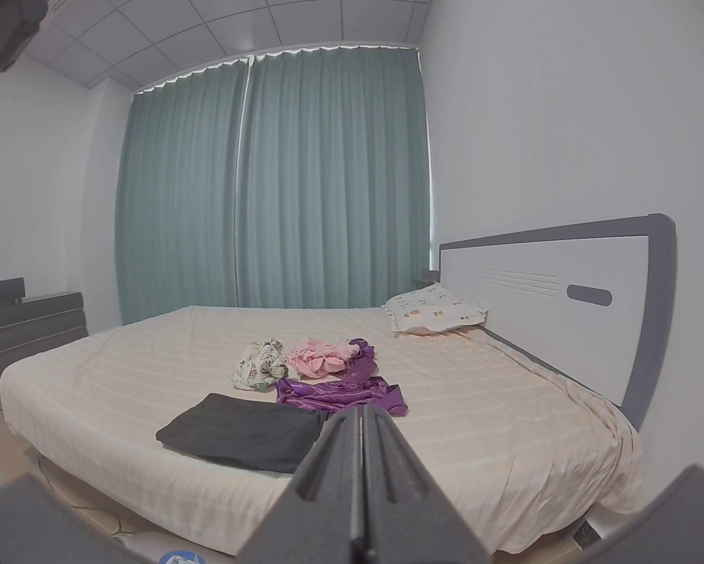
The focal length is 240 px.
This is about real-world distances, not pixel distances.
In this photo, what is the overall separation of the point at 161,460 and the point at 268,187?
2.041 meters

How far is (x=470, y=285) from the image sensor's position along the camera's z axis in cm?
119.9

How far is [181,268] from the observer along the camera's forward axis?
202.5cm

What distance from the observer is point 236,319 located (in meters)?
1.374

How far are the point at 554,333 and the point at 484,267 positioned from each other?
533 mm

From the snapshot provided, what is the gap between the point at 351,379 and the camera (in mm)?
608

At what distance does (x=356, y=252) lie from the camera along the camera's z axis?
2.018 meters

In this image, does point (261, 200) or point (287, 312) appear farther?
point (261, 200)

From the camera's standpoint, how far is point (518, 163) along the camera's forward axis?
752mm

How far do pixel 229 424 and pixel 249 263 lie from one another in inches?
70.94

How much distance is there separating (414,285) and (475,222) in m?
0.963

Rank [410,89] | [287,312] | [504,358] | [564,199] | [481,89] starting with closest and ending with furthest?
[564,199] → [504,358] → [481,89] → [287,312] → [410,89]

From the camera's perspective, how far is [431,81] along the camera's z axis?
1.610m

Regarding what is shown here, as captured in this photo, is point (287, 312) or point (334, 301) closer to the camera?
point (287, 312)

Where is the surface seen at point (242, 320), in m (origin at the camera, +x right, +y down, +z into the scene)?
(-0.653, 0.227, 1.352)

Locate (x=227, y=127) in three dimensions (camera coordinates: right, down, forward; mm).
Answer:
(-1174, -1456, 1880)

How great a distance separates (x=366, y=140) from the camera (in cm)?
190.5

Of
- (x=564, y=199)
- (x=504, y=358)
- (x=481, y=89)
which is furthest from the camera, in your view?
(x=481, y=89)

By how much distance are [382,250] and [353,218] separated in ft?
1.187

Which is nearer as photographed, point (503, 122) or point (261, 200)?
point (503, 122)

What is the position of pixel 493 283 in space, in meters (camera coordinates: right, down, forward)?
(0.634, 0.007, 0.984)

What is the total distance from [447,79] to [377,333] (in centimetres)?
173.2

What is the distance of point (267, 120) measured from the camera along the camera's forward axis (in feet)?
6.178
